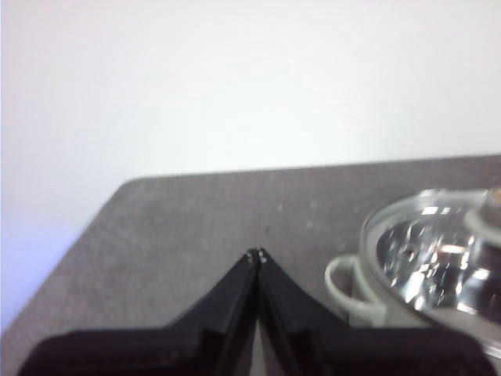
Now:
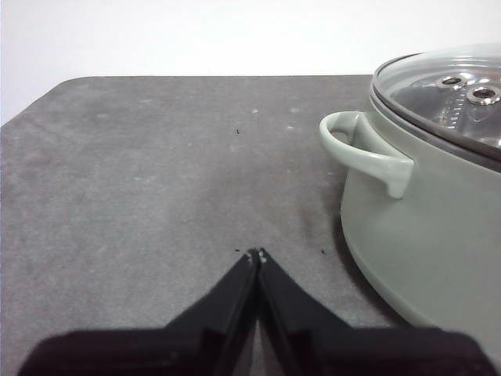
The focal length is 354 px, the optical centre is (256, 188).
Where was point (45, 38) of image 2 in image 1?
[109, 150]
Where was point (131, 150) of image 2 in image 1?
[184, 253]
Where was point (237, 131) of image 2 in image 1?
[266, 230]
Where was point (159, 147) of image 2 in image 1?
[205, 250]
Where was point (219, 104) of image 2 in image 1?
[251, 201]
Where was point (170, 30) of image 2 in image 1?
[208, 138]
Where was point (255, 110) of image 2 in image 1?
[281, 207]
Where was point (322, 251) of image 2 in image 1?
hidden
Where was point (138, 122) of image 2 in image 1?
[187, 224]
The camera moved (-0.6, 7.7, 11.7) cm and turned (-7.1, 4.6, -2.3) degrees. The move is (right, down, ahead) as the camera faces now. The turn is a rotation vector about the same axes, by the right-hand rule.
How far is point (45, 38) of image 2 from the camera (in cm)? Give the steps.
In image 1: (109, 150)
Lens distortion: small
Without the rotation = (109, 150) rotated by (7.1, -4.6, 2.3) degrees = (73, 96)
Parallax in y = 96 − 38 = 58 px
Pixels from centre = 96 − 188 = -92 px
Depth = (focal length × move down − pixels from centre × move ahead) ÷ parallax = (354 × 7.7 − (-92) × 11.7) ÷ 58 = (2725.8 − (-1076.4)) ÷ 58 = 3802.2 ÷ 58 = 65.6 cm
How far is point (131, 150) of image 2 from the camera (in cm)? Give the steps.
In image 1: (184, 253)
Lens distortion: small
Without the rotation = (184, 253) rotated by (7.1, -4.6, 2.3) degrees = (153, 206)
Parallax in y = 206 − 150 = 56 px
Pixels from centre = 206 − 188 = 18 px
Depth = (focal length × move down − pixels from centre × move ahead) ÷ parallax = (354 × 7.7 − 18 × 11.7) ÷ 56 = (2725.8 − 210.6) ÷ 56 = 2515.2 ÷ 56 = 44.9 cm
